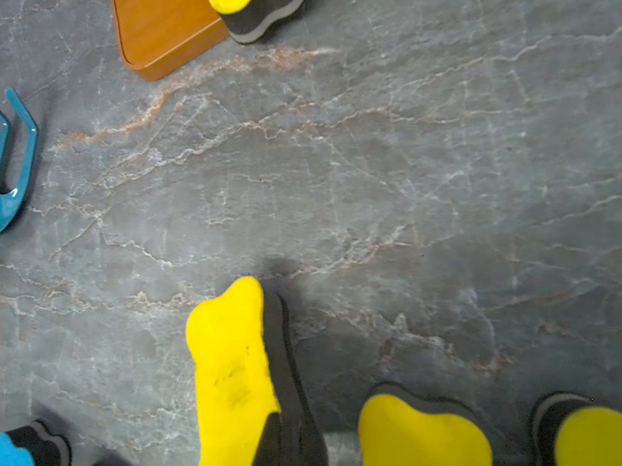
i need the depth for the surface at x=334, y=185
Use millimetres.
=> 143 millimetres
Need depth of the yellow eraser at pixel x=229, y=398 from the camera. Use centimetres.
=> 10.2 centimetres
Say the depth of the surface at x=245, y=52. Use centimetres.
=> 16.6 centimetres
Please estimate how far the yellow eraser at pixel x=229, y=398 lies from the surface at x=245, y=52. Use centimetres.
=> 14.8 centimetres
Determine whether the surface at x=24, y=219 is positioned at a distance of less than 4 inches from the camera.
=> No
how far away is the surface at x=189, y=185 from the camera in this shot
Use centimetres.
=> 16.3 centimetres
